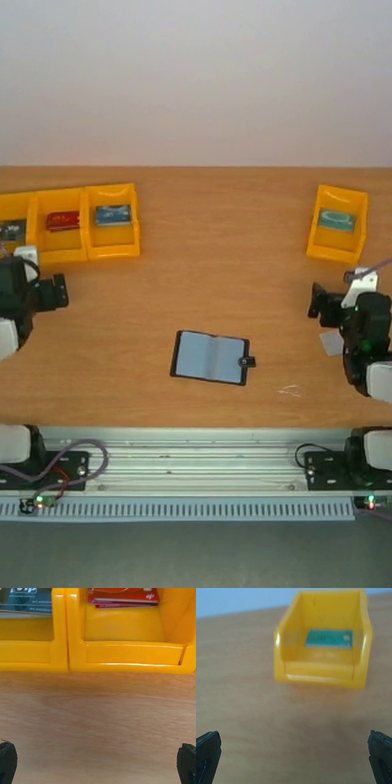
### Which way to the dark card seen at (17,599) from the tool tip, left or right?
The answer is left.

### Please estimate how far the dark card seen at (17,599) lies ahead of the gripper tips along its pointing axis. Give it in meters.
I'd say 0.156 m.

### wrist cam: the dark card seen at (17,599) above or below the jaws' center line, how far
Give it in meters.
Go 0.083 m up.

